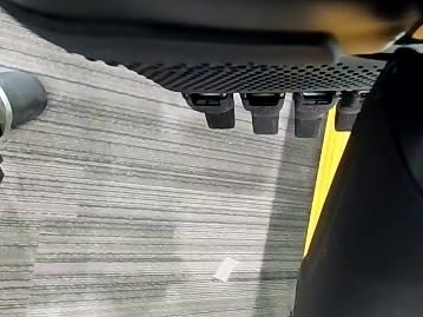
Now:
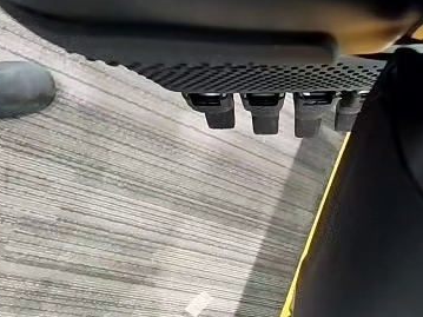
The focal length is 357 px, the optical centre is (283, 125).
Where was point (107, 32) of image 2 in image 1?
on the gripper
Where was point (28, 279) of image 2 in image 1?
[65, 275]
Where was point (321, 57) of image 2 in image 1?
on the gripper
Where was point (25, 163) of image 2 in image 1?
[35, 169]
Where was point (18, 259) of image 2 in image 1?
[51, 259]
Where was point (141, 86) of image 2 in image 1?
[128, 77]
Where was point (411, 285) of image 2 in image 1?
on the gripper
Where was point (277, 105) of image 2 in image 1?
on the gripper
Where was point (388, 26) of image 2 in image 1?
on the gripper
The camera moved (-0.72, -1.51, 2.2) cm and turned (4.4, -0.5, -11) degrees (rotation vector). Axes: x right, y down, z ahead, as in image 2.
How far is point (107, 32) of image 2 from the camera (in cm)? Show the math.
Match in image 1: it moves with the camera, so can't triangulate
Depth by eye ≈ 6.9 cm
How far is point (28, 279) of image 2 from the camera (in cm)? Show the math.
Match in image 1: (65, 275)
Lens distortion: small
Without the rotation = (65, 275) rotated by (-4.4, 0.5, 11) degrees = (35, 261)
Parallax in y = 261 - 279 = -18 px
Pixels from centre = 261 - 125 = 136 px
Depth = (focal length × move down - pixels from centre × move ahead) / parallax = (357 × (-1.51) - 136 × 2.2) / (-18) = (-539.07 - 299.2) / (-18) = -838.27 / (-18) = 46.6 cm
